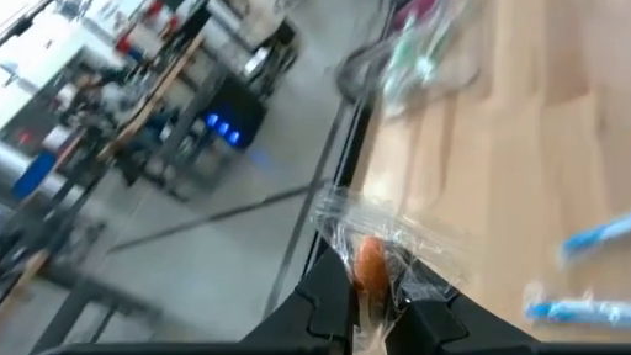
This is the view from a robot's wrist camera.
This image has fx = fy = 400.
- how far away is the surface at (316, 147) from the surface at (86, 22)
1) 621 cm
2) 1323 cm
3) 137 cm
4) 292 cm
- 4
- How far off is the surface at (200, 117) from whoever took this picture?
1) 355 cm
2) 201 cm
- 1
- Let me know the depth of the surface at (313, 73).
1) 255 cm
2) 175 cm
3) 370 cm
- 3
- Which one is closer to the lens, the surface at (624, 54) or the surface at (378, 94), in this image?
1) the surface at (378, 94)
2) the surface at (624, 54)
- 2
